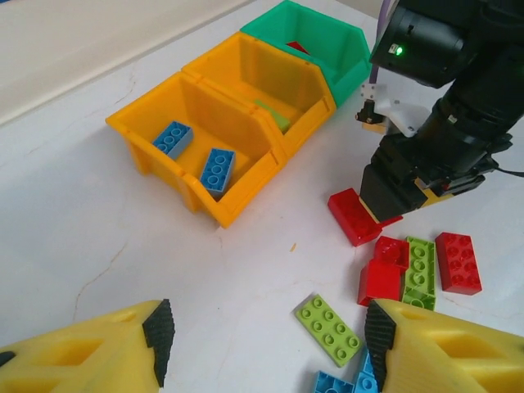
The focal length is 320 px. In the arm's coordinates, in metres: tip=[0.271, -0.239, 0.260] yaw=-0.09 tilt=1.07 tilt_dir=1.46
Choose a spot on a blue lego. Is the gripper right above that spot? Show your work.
Blue lego: at (326, 380)
Going straight down, the gripper lands at: (259, 388)
Offset right in the image ≈ 0.059 m
Offset up in the image ≈ 0.005 m
Image right, in the arm's axes = (cos(yaw), sin(yaw)) = (cos(-0.09), sin(-0.09)) = (0.996, -0.090)
Image up, in the arm's axes = (-sin(yaw), cos(yaw)) = (0.090, 0.996)
Move = offset right * image right + offset up * image up = 0.059 * (0.996, -0.090) + 0.005 * (0.090, 0.996) = (0.059, 0.000) m
Target = tip + move = (0.271, -0.239) + (0.059, 0.000) = (0.330, -0.239) m
Length of the move = sqrt(0.059^2 + 0.000^2) = 0.059 m
Lined up (within 0.02 m)? 0.059 >= 0.02, so no
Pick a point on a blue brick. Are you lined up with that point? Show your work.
Blue brick: at (175, 138)
Going straight down, the gripper lands at: (259, 388)
Offset right in the image ≈ -0.112 m
Offset up in the image ≈ 0.285 m
Image right, in the arm's axes = (cos(yaw), sin(yaw)) = (cos(-0.09), sin(-0.09)) = (0.996, -0.090)
Image up, in the arm's axes = (-sin(yaw), cos(yaw)) = (0.090, 0.996)
Move = offset right * image right + offset up * image up = -0.112 * (0.996, -0.090) + 0.285 * (0.090, 0.996) = (-0.086, 0.294) m
Target = tip + move = (0.271, -0.239) + (-0.086, 0.294) = (0.185, 0.055) m
Length of the move = sqrt((-0.086)^2 + 0.294^2) = 0.306 m
Lined up (within 0.02 m)? 0.306 >= 0.02, so no
